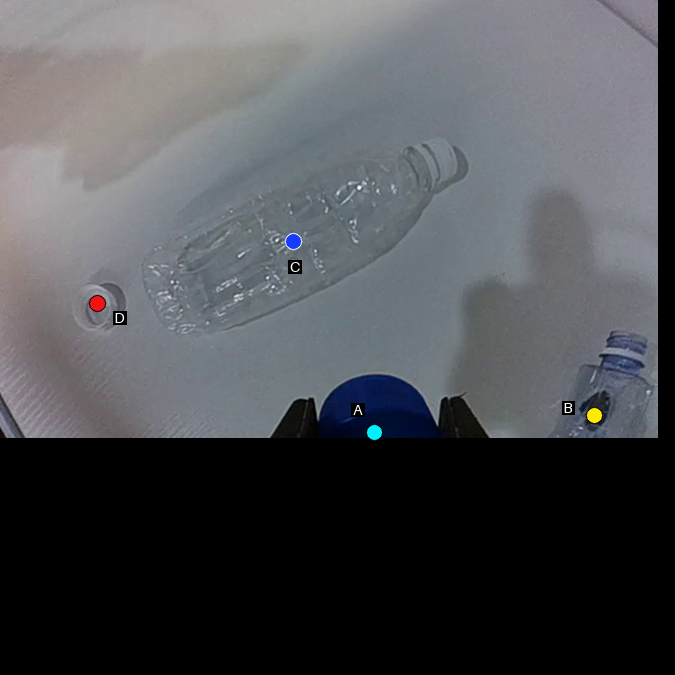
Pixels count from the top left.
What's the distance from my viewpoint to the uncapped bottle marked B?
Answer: 0.246 meters.
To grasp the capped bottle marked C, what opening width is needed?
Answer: 0.080 meters.
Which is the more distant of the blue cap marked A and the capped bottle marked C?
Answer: The capped bottle.
